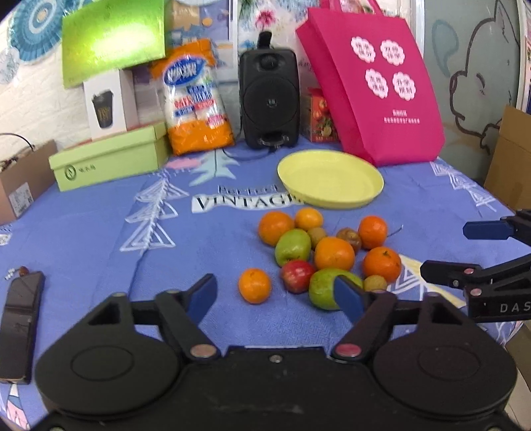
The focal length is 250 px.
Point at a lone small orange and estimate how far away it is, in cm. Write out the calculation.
Position in the image: (254, 285)
Edges: (246, 269), (263, 302)
Span in the image = √((263 − 246)² + (302 − 269)²) = 37 px
Real span ≈ 3.4 cm
Depth = focal length × real span / span in the image = 250 × 3.4 / 37 = 23.0 cm
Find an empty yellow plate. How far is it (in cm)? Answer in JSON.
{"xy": [329, 178], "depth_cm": 43.4}
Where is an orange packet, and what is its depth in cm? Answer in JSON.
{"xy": [195, 99], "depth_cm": 48.8}
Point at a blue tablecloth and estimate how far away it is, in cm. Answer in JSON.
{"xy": [100, 232], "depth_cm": 30.6}
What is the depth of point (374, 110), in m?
0.454
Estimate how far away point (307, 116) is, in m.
0.562
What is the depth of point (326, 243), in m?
0.246
